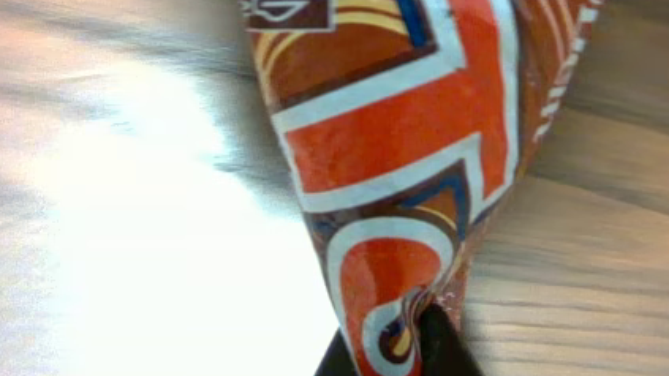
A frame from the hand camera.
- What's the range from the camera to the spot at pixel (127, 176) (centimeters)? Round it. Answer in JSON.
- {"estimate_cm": 10}
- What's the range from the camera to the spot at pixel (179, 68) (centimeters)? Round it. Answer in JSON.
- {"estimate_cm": 9}
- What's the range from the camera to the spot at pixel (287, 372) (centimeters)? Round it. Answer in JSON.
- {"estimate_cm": 12}
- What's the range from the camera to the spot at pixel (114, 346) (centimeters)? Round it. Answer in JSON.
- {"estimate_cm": 12}
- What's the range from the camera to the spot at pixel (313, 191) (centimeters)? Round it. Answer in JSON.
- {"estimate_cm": 7}
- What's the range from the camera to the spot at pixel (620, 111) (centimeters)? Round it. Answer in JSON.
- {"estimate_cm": 9}
